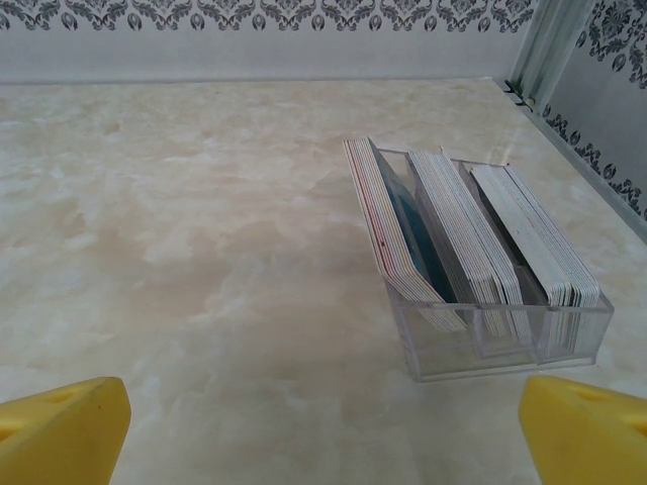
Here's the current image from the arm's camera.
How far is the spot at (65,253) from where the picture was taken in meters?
Approx. 0.232m
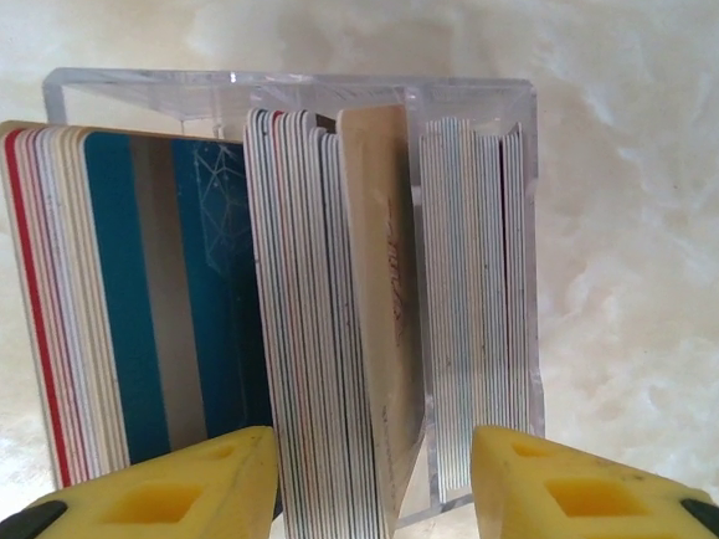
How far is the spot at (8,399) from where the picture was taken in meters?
Approx. 0.145m
